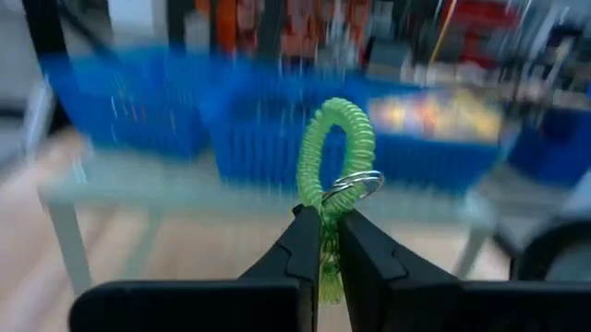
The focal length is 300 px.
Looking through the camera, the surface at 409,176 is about 0.8 feet away.
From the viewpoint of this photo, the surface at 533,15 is 11.7 feet away.
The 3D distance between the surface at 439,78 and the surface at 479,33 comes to 6.9 feet.
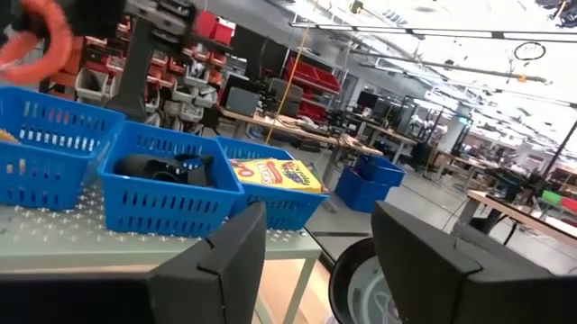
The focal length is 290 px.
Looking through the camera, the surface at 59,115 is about 1.1 feet away.
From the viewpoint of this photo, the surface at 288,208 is 1.0 feet away.
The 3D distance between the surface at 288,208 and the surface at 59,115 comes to 0.9 feet.
